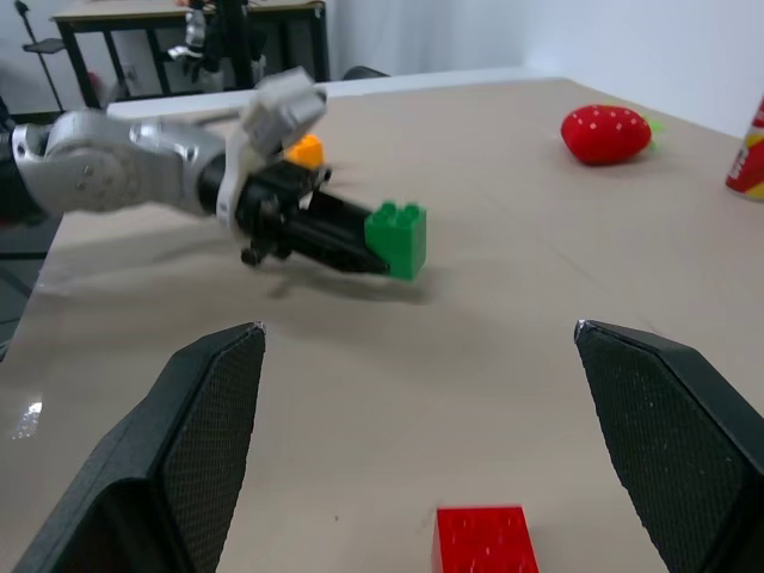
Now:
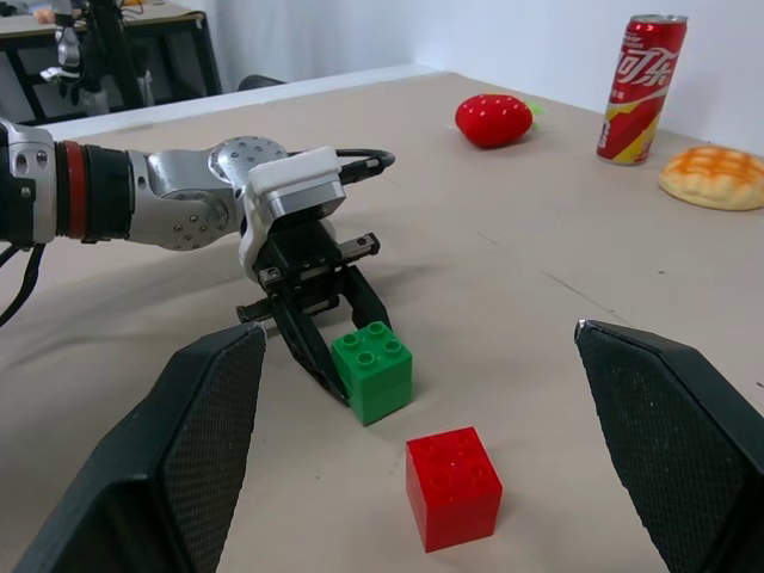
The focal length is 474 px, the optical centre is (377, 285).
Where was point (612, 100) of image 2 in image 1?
[756, 124]
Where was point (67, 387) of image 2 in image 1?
[110, 359]
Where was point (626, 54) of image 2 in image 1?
out of view
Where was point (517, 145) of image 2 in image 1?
[629, 164]
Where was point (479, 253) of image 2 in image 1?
[564, 283]
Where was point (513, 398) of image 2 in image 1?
[578, 465]
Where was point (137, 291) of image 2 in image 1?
[198, 271]
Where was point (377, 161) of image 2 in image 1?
moved
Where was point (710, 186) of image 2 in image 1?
out of view
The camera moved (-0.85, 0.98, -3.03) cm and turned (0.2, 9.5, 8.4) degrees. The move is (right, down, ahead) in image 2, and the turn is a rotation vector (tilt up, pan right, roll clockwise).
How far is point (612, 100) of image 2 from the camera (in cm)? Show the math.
In image 1: (756, 124)
Lens distortion: small
Corrected for the turn = (756, 124) rotated by (-0.2, -9.5, -8.4) degrees = (618, 99)
Parallax in x = 618 - 612 = 6 px, too small to triangulate
Depth by eye: about 51.0 cm
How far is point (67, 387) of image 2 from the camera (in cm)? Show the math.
In image 1: (110, 359)
Lens distortion: small
Corrected for the turn = (110, 359) rotated by (-0.2, -9.5, -8.4) degrees = (11, 418)
Parallax in x = 11 - 67 = -56 px
Pixels from centre = 11 - 377 = -366 px
Depth = (focal length * move right - pixels from centre * move ahead) / parallax = (474 * (-0.85) - (-366) * (-3.03)) / (-56) = (-402.9 - 1108.98) / (-56) = -1511.88 / (-56) = 27.0 cm
